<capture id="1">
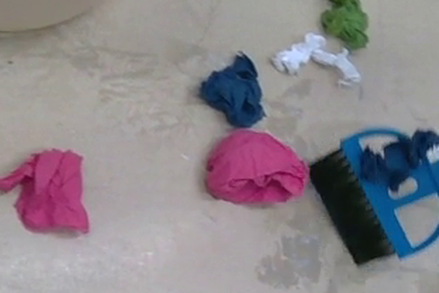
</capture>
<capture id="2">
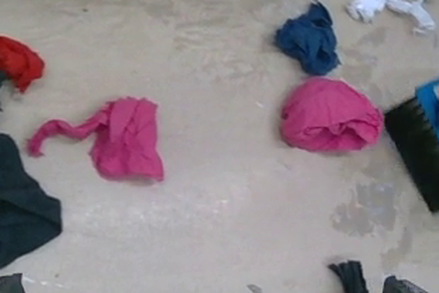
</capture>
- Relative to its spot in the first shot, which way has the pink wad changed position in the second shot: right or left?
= right
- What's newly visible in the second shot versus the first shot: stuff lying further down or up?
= down
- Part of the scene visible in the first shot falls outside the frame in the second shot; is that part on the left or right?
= right
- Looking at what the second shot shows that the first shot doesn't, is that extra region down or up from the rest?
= down
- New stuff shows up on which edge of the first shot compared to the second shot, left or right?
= right
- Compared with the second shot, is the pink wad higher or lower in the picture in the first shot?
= lower
